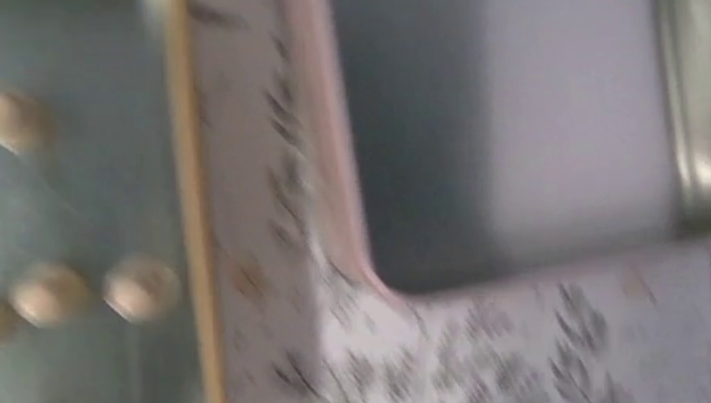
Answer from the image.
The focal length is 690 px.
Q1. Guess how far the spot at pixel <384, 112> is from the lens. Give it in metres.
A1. 0.242 metres.

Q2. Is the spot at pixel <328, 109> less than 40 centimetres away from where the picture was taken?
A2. Yes.

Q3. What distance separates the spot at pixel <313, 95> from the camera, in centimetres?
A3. 21.1 centimetres.

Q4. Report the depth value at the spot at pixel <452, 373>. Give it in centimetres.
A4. 24.5 centimetres.

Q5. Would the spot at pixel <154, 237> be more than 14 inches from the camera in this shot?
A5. No.

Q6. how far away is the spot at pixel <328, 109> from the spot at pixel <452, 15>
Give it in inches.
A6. 3.4 inches.

